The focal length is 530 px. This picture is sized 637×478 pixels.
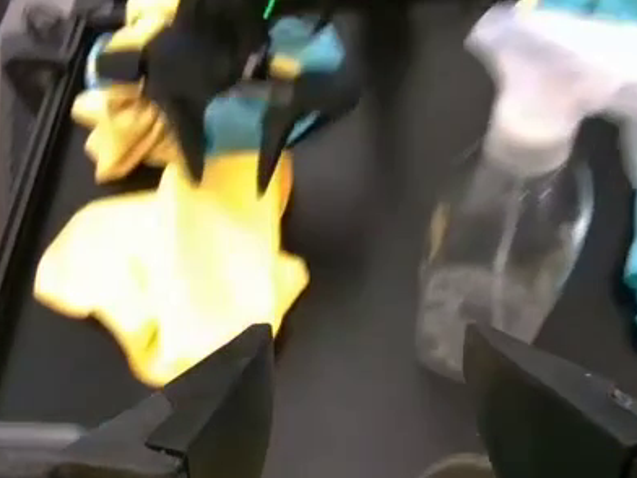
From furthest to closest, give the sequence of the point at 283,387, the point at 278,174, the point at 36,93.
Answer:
the point at 36,93
the point at 278,174
the point at 283,387

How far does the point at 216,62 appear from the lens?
319mm

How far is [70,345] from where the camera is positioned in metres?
0.42

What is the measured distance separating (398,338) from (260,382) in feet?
1.02

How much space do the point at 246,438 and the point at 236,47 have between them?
29.5 cm

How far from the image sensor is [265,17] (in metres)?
0.37

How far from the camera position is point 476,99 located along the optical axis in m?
0.51

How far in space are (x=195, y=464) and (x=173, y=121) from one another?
36.1cm

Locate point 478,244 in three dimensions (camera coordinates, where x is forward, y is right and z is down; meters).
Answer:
(0.238, 0.073, 0.003)

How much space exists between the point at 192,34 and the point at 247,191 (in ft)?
0.48

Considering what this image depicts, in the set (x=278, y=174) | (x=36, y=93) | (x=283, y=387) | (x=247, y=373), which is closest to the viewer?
(x=247, y=373)

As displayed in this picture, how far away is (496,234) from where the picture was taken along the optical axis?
23.2 centimetres

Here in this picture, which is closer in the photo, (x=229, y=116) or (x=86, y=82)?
(x=229, y=116)

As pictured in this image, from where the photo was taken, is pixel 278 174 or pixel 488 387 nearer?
pixel 488 387

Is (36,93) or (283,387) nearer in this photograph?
(283,387)

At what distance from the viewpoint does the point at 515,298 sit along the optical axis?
0.26 m

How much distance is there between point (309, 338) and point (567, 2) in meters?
0.40

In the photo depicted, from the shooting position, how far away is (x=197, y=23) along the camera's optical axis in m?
0.33

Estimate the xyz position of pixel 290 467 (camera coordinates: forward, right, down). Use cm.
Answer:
(34.7, -1.9, 15.4)

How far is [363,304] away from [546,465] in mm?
334

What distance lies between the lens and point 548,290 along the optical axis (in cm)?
25.9

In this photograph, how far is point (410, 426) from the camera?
351 mm

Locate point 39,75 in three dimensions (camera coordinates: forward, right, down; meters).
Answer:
(0.588, -0.306, -0.179)
